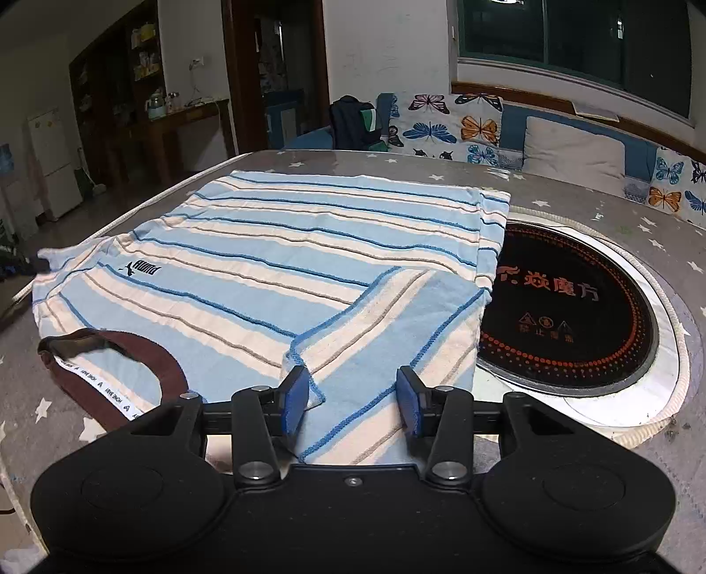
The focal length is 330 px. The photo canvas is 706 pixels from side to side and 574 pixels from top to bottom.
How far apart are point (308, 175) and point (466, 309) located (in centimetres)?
34.6

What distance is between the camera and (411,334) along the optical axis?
0.624ft

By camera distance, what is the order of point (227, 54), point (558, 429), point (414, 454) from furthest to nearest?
point (227, 54) > point (414, 454) > point (558, 429)

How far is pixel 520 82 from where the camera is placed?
1.663 metres

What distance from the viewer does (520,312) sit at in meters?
0.221

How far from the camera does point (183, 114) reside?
1.790 metres

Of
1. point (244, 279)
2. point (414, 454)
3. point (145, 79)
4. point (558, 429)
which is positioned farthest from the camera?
point (145, 79)

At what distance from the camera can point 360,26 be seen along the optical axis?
1.521 meters

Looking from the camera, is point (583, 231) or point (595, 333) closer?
point (595, 333)

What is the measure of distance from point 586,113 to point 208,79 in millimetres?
2703

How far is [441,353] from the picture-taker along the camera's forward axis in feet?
0.579

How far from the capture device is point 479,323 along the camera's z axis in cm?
19.6

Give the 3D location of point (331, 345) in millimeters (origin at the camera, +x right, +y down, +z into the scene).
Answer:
(-14, 29, 189)

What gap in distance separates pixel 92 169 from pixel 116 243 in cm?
453.0

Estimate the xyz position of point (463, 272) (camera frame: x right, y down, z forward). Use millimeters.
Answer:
(83, -18, 244)

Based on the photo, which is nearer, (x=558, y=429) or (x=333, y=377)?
(x=558, y=429)

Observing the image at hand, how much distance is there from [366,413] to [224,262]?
0.632 ft

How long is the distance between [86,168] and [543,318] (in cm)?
495.2

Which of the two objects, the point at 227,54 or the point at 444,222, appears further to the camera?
the point at 227,54

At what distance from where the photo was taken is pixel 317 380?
16.8 centimetres

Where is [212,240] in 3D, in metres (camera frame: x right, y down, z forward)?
(-0.145, -0.056, 0.311)

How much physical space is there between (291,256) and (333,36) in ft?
6.836

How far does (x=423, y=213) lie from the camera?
0.337m
